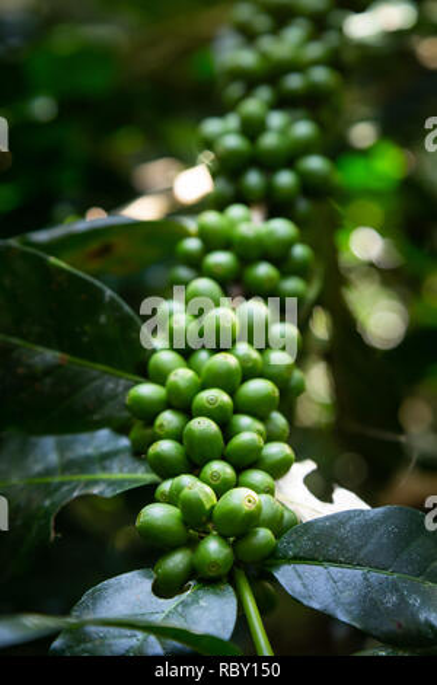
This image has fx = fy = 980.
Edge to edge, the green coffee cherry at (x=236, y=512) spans 0.012 metres.
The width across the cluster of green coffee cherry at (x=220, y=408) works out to 0.048 metres.
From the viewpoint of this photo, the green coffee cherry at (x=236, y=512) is 0.264 metres away.
